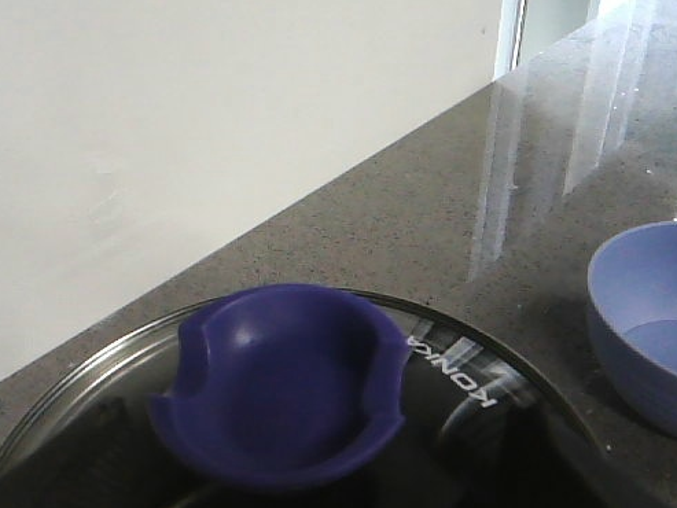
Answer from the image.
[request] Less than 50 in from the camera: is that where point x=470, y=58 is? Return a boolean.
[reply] True
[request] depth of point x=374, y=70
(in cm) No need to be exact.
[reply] Maybe 58 cm.
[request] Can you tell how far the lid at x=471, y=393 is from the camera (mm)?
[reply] Depth: 196 mm.
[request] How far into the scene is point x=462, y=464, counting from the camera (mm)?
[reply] It's roughly 174 mm from the lens.
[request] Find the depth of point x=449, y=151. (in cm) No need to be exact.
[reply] 63 cm from the camera.
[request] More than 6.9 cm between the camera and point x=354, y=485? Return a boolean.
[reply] True
